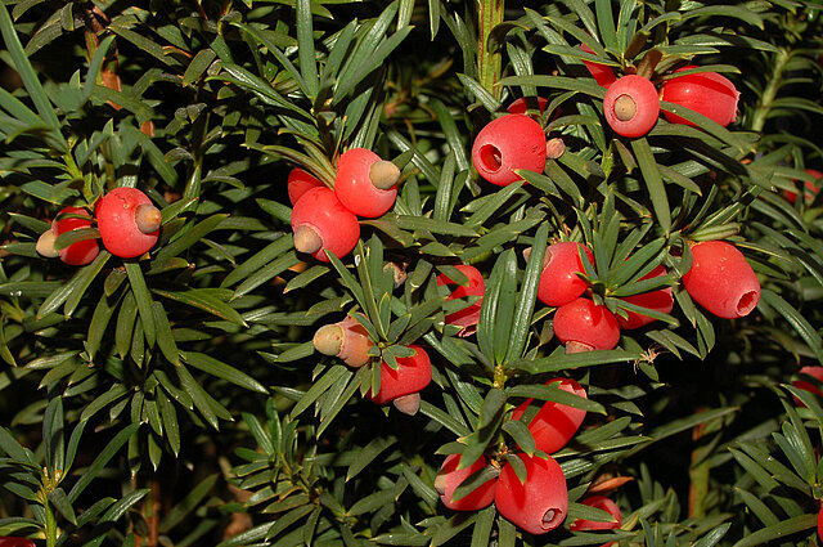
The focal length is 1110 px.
Prompt: What's the minimum gripper opening that fits around the red fruit with visible seed at pixel (722, 279) in cm? Just the number.
Response: 1

Prompt: Determine whether the cluster of red berries at pixel (540, 474) is narrower than 5.2 cm. Yes or no?
Response: yes

Prompt: The cluster of red berries at pixel (540, 474) and the green leaf at pixel (653, 182): distance in cm? Just the number.
Response: 4

